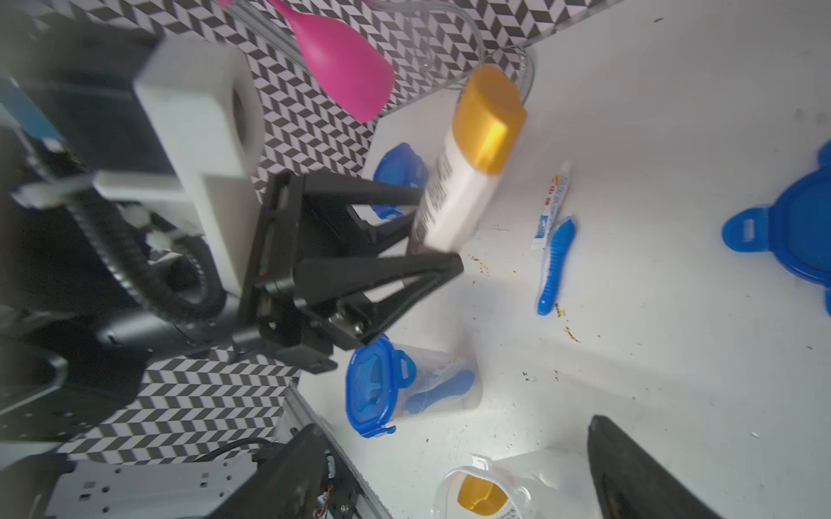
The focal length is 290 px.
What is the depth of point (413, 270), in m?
0.150
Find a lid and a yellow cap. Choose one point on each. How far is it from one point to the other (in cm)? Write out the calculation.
Lid: pixel (382, 368), depth ≈ 26.9 cm
Yellow cap: pixel (489, 120), depth ≈ 9.9 cm
Gap across the image ≈ 14.9 cm
Depth gap = 26.9 - 9.9 = 17.0 cm
Distance = √(gap across the image² + depth gap²) = √(14.9² + 17.0²) = 22.6 cm
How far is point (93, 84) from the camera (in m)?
0.077
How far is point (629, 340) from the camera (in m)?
0.263
